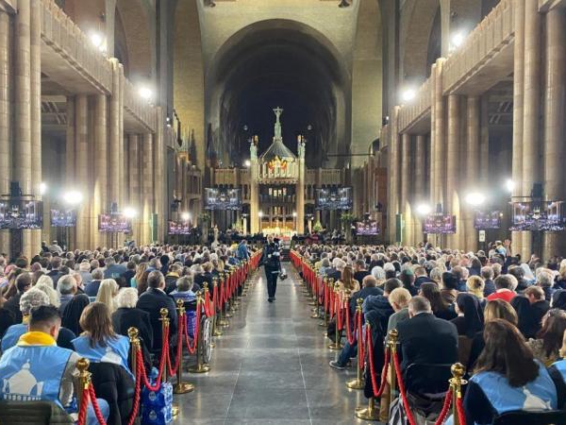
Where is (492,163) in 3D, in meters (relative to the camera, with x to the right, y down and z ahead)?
(13.37, -3.09, 37.20)

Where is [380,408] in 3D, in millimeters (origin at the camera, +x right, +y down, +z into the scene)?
(1156, 2319, 6897)

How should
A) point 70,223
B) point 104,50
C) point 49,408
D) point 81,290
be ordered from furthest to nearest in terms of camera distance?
point 104,50, point 70,223, point 81,290, point 49,408

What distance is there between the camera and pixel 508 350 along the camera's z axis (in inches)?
156

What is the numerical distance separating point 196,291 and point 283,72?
188ft

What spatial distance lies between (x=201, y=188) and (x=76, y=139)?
2252 centimetres

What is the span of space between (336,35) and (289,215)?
15.8 metres

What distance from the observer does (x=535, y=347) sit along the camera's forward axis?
5355mm

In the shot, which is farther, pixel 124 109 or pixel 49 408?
pixel 124 109

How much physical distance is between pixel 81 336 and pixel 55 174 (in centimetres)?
3413

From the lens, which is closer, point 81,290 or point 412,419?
point 412,419

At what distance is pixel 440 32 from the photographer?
3470 centimetres

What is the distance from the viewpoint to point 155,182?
1317 inches

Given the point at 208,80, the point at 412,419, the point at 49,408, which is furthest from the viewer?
the point at 208,80

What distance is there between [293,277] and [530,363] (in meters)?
22.1

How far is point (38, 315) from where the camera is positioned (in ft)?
14.5

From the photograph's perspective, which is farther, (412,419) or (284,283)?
(284,283)

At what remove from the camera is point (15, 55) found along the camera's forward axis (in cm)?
1588

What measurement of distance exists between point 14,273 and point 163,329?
12.6ft

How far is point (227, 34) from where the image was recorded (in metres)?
48.7

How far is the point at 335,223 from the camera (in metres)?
54.4

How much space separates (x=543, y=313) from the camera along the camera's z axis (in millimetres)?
7212

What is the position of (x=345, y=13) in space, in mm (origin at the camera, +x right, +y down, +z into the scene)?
(5220, -16540, 48457)
